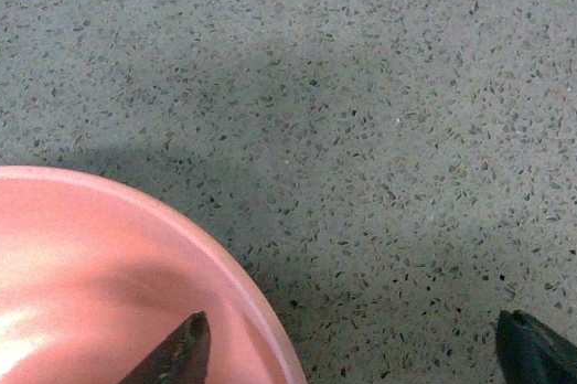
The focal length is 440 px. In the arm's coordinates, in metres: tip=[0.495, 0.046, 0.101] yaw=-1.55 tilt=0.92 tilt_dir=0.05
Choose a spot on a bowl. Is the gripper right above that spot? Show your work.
Bowl: at (75, 270)
Where the gripper would land: (332, 345)
Gap right in the picture ≈ -0.075 m
Gap up in the picture ≈ 0.019 m
Picture right, in the arm's axes = (cos(yaw), sin(yaw)) = (cos(-1.55), sin(-1.55)) = (0.021, -1.000)
Picture up, in the arm's axes = (-sin(yaw), cos(yaw)) = (1.000, 0.021)
Move = gap right * picture right + gap up * picture up = -0.075 * (0.021, -1.000) + 0.019 * (1.000, 0.021) = (0.017, 0.075) m
New position = tip + move = (0.495, 0.046) + (0.017, 0.075) = (0.512, 0.121) m
Distance to move = sqrt(0.017^2 + 0.075^2) = 0.077 m
Lined up (within 0.02 m)? 0.077 >= 0.02, so no
